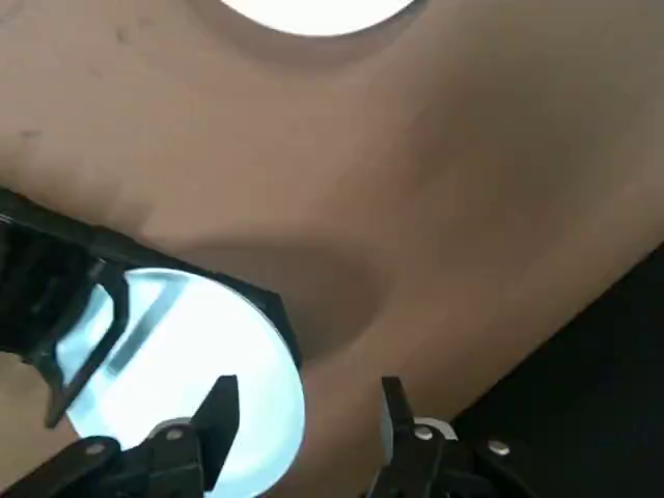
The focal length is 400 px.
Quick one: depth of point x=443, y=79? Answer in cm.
28.5

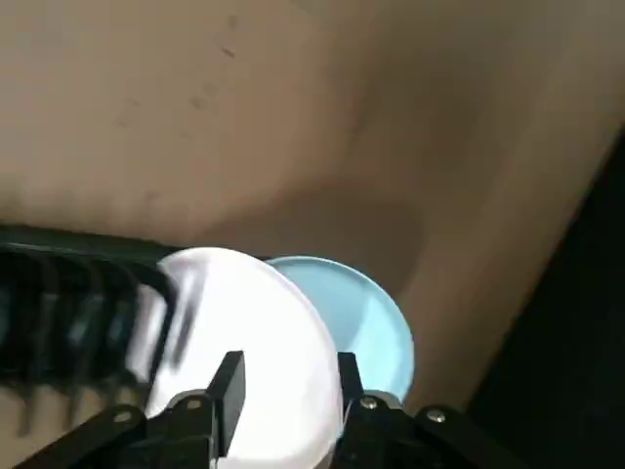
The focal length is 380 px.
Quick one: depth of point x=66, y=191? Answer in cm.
25.7

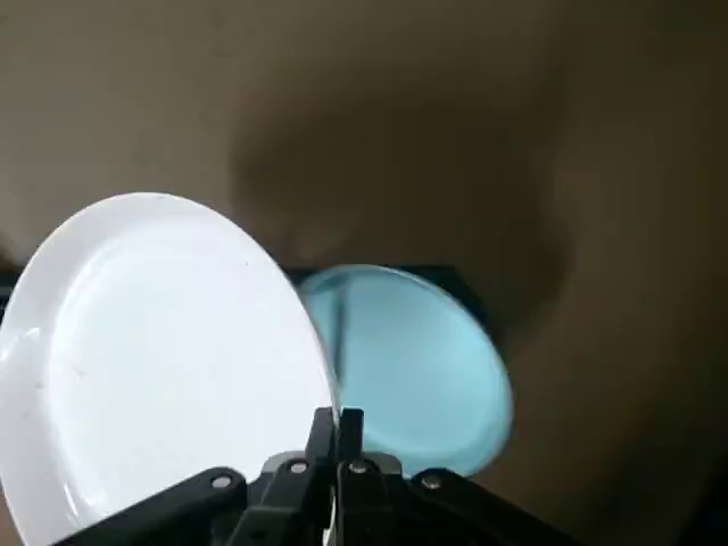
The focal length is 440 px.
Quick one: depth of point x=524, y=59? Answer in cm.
31.5

